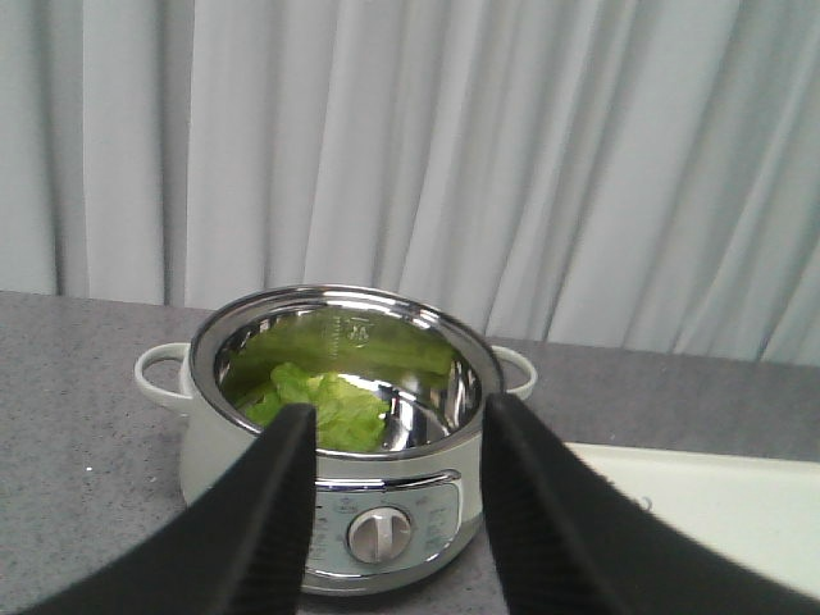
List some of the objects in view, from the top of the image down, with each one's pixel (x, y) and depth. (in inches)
- white curtain: [628, 173], 30.0 in
- green lettuce leaf: [350, 418], 20.5 in
- silver cooking pot: [391, 515], 15.2 in

